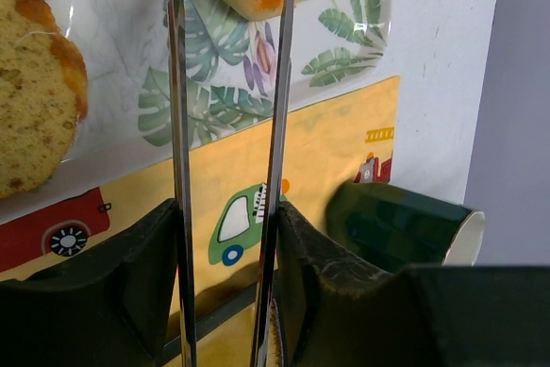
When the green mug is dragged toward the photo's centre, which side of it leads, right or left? Left.
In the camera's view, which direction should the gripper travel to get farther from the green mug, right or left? Left.
